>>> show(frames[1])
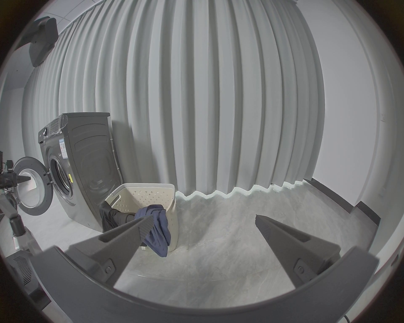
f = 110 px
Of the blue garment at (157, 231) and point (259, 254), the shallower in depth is the blue garment at (157, 231).
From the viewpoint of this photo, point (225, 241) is 23.8 in away.
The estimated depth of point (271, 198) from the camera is 38.3 in.
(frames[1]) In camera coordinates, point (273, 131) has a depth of 35.1 in.
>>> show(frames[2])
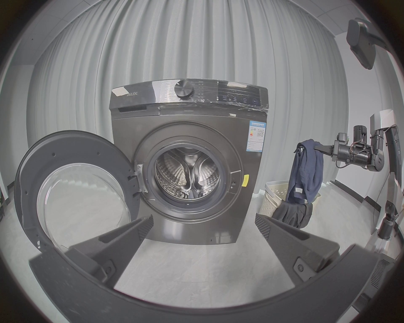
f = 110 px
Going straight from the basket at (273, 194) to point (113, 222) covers 30.6 in.
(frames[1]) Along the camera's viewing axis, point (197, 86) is 30.6 in out.
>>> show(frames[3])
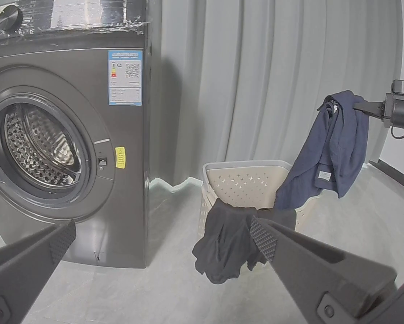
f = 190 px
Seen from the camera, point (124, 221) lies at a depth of 19.5 in.
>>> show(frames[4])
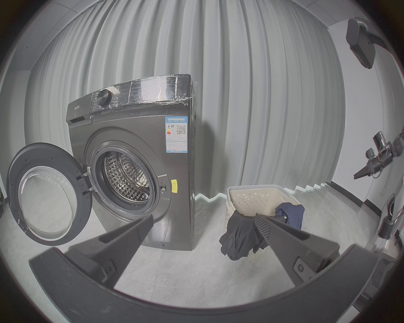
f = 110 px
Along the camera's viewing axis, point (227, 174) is 39.8 in out.
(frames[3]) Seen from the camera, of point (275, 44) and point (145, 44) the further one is point (275, 44).
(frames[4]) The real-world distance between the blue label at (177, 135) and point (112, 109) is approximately 9.6 in.
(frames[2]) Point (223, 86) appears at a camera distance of 12.2 in.
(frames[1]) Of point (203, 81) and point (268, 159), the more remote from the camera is point (268, 159).
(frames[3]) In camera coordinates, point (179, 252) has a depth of 29.6 in.
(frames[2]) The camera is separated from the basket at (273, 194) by 21.6 in.
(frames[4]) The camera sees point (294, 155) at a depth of 38.9 in.
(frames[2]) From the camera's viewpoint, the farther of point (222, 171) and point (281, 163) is point (281, 163).
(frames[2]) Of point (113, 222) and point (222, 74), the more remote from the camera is point (222, 74).
